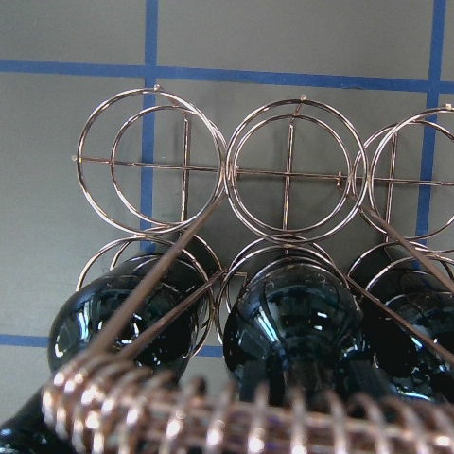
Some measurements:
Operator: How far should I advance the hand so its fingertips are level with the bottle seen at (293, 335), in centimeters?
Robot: Approximately 1.7 cm.
